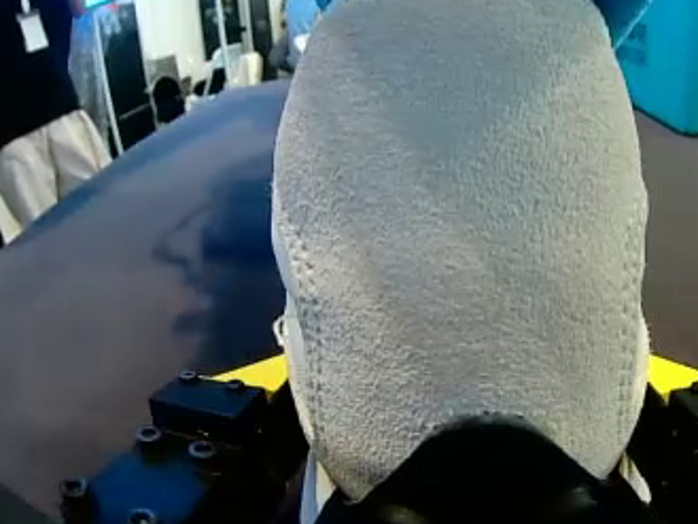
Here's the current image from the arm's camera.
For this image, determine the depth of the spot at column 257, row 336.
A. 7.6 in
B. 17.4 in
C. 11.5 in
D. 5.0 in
A.
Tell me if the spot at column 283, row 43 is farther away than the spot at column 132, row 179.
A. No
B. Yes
B.
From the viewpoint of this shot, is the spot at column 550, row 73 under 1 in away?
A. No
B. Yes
A.
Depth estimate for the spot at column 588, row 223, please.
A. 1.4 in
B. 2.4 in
B.
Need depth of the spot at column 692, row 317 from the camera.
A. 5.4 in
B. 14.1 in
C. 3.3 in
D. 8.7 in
A.
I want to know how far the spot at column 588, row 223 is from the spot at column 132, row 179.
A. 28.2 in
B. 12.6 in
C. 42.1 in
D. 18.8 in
D.
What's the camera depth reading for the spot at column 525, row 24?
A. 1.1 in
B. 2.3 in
B.
